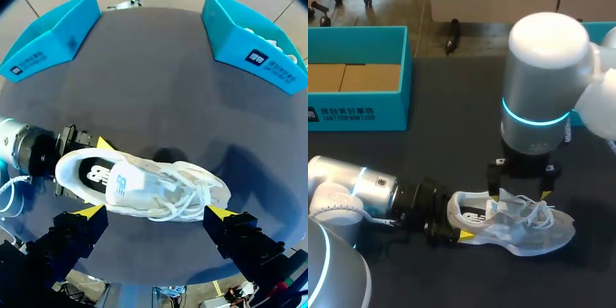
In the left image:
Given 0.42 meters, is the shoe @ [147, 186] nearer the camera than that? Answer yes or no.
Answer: Yes.
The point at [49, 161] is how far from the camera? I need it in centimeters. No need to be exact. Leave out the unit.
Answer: 17
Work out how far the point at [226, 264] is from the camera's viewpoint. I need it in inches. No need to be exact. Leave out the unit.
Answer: 10
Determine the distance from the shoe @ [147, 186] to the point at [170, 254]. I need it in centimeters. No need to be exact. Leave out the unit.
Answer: 21
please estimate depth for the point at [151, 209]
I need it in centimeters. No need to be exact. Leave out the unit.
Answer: 17
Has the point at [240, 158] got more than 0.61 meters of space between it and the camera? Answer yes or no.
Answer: No.
